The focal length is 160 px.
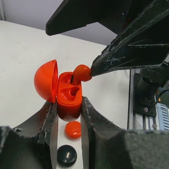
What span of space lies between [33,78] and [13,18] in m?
0.50

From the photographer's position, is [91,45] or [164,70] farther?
[91,45]

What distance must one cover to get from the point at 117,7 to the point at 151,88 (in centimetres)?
39.2

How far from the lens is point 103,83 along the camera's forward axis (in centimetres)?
57.9

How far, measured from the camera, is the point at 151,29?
134 millimetres

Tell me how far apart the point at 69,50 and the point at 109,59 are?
59.0 cm

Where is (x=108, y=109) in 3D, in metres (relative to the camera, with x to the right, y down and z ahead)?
(0.072, 0.076, 0.497)

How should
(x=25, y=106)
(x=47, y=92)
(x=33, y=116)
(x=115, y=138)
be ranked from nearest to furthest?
(x=115, y=138) → (x=33, y=116) → (x=47, y=92) → (x=25, y=106)

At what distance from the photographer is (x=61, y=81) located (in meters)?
0.14

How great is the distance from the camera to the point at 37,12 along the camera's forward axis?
0.79 meters

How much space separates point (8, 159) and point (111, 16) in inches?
7.58

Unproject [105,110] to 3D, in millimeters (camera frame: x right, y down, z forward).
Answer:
(63, 78, 493)

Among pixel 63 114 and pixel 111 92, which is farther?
pixel 111 92

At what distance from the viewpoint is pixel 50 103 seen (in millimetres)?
121

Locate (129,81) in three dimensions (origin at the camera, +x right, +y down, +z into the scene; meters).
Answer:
(0.170, -0.012, 0.613)

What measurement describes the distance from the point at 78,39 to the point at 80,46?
65 mm

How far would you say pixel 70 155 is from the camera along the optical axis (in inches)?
14.04

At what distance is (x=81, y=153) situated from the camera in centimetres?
38.3

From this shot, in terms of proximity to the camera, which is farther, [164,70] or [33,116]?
[164,70]

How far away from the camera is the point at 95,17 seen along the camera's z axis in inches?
7.87

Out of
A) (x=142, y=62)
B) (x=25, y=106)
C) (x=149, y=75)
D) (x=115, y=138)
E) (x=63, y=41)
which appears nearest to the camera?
(x=115, y=138)

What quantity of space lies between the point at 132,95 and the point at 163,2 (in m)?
0.46

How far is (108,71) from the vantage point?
0.464 ft
